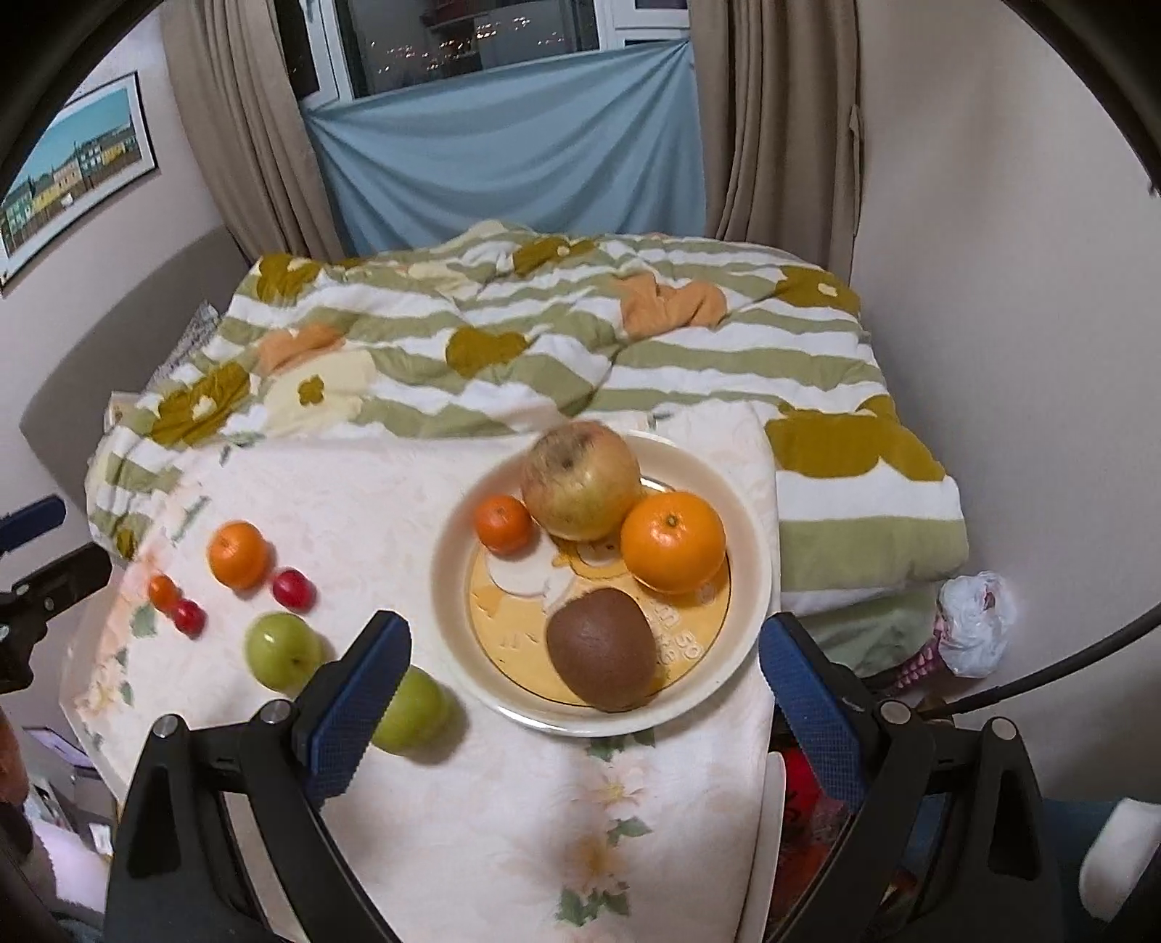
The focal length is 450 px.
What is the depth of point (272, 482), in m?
0.369
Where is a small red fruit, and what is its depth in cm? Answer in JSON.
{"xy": [292, 587], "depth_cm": 26.7}
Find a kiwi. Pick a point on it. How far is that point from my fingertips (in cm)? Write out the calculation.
Where the fingertips would meet: at (584, 618), depth ≈ 12.9 cm
Kiwi: at (602, 650), depth ≈ 19.9 cm
Forward = object depth - fingertip depth = 19.9 - 12.9 = 7.0 cm
Right of the fingertips ≈ 0.9 cm
Down from the fingertips ≈ 3.5 cm
Distance = √(forward² + right² + down²) = √(7.0² + 0.9² + 3.5²) = 7.9 cm
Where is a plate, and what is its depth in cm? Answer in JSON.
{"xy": [671, 466], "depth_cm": 29.3}
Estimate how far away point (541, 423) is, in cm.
61.5
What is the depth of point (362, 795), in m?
0.195
